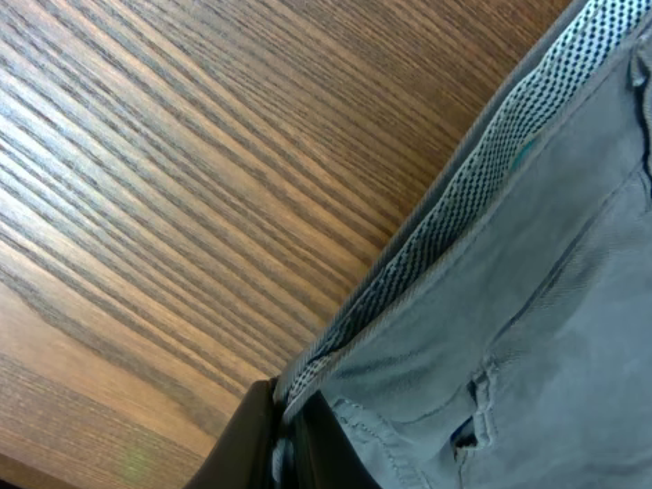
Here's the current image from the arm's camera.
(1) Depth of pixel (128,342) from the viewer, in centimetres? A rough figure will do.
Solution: 18 centimetres from the camera.
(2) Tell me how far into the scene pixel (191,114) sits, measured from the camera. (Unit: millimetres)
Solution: Its depth is about 141 millimetres.
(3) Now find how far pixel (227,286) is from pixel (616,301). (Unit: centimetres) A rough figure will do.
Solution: 15 centimetres or so.
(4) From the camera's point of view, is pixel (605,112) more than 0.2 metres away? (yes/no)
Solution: No.
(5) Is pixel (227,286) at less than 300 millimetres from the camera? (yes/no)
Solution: Yes.
